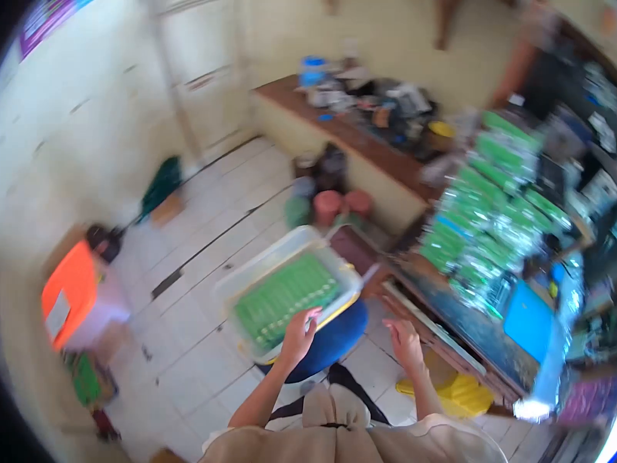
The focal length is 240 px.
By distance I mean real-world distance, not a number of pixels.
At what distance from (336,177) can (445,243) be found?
1003 millimetres

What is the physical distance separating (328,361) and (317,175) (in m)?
1.080

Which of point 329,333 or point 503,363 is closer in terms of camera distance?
point 503,363

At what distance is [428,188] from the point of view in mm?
689

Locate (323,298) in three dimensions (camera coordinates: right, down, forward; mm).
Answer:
(43, 208, 714)

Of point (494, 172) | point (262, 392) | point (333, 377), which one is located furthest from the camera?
point (333, 377)

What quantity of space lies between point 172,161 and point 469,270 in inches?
67.88

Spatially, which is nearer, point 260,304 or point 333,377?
point 260,304

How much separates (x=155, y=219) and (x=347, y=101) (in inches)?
54.25

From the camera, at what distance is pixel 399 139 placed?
0.749 m

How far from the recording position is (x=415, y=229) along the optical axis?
624 millimetres

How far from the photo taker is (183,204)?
149.2 centimetres

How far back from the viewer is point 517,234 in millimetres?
316

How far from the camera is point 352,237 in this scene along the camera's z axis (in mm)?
997

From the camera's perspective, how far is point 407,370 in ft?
1.313

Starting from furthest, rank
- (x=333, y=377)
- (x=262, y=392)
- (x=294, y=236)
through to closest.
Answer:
(x=333, y=377) → (x=294, y=236) → (x=262, y=392)

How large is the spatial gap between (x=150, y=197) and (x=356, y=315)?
1.448 meters

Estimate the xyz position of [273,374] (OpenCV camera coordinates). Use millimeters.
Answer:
(-74, 282, 404)

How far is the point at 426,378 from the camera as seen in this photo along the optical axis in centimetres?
37.5

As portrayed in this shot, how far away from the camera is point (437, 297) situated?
20.17 inches

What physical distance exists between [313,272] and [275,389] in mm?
402

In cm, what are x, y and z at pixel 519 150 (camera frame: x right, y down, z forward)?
(31.9, -12.2, 23.7)
